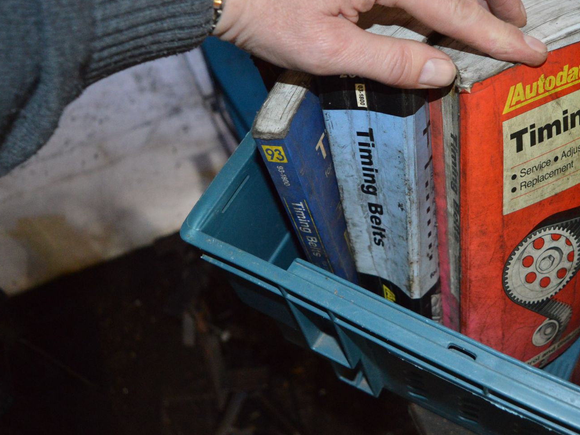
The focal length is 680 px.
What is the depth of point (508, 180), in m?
0.52
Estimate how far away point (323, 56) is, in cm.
47.9
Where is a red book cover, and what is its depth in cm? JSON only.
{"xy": [559, 181], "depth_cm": 54.1}
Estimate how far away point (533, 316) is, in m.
0.61
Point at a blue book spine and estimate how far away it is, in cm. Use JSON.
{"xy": [386, 186], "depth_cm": 54.7}
